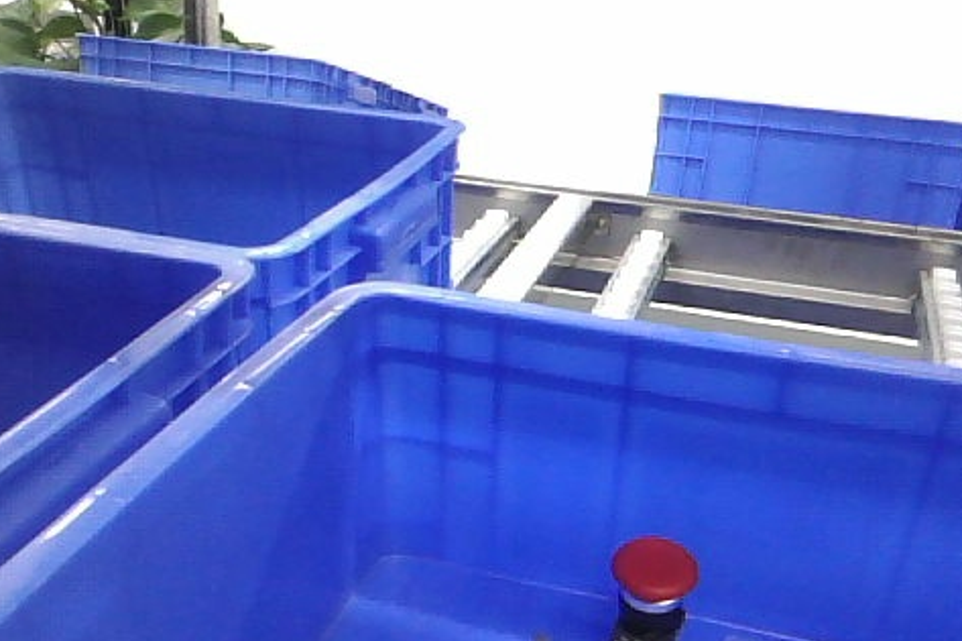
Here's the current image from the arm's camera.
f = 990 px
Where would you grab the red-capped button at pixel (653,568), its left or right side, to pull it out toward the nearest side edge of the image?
Right.

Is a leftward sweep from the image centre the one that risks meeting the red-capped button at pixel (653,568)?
No.

